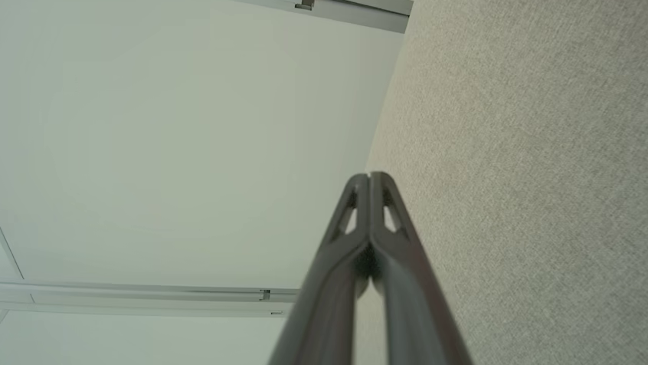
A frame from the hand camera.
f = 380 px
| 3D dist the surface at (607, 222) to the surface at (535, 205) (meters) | 0.044 |
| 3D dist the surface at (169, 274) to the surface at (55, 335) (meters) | 0.325 |
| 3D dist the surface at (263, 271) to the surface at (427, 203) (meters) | 1.079 |
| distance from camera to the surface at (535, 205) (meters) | 0.207 |
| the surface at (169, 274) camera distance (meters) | 1.293 |
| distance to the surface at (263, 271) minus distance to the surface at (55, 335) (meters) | 0.253 |
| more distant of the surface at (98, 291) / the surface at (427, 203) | surface at (98, 291) |
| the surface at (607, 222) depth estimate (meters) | 0.165 |
